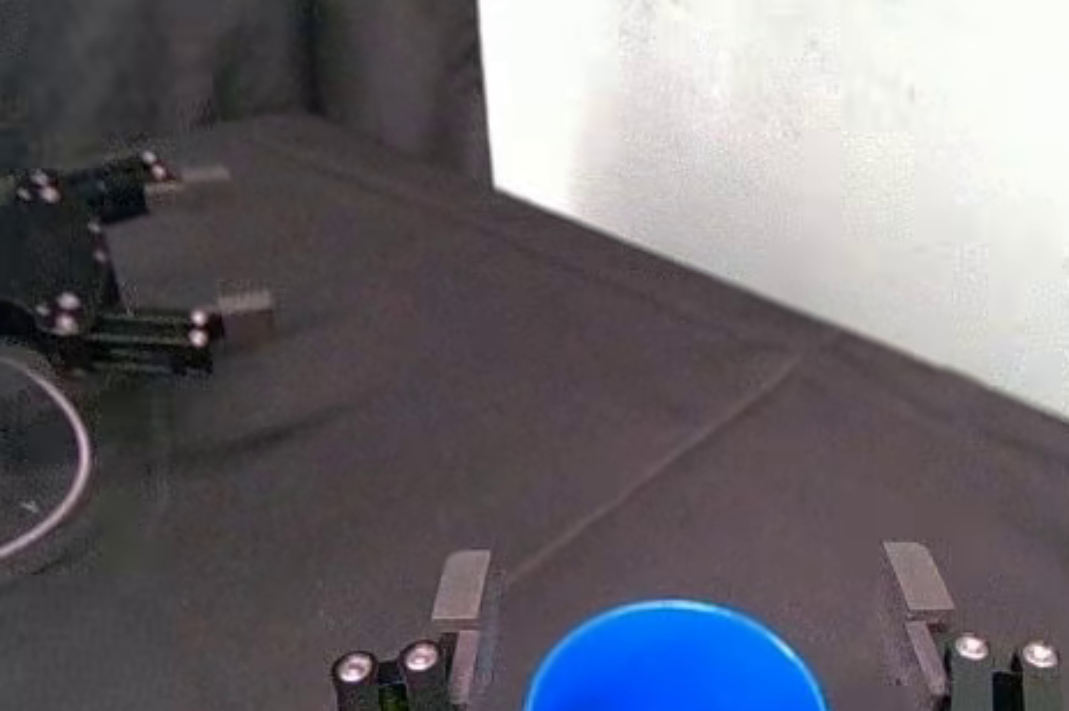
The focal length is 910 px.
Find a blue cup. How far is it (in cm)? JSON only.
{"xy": [652, 679], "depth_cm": 22.1}
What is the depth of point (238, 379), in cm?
45.7
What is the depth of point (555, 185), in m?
1.033
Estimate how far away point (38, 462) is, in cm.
40.2
